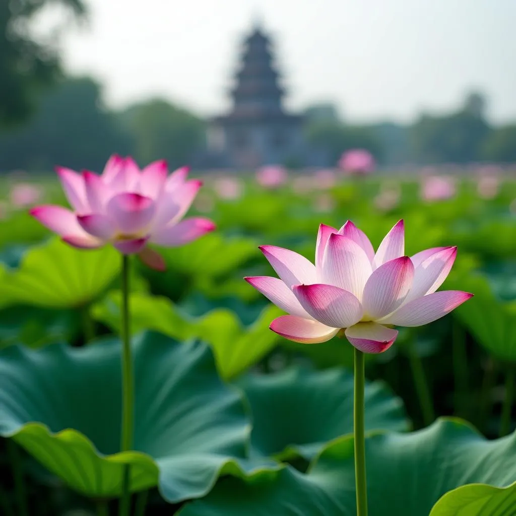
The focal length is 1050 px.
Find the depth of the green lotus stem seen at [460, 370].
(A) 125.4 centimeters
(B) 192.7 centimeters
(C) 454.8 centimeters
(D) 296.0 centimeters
(B)
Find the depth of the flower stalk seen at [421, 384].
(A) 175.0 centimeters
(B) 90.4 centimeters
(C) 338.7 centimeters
(A)
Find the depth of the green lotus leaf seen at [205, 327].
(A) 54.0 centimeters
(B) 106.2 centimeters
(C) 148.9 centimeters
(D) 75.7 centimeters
(C)
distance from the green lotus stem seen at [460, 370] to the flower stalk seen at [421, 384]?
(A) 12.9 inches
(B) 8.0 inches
(B)
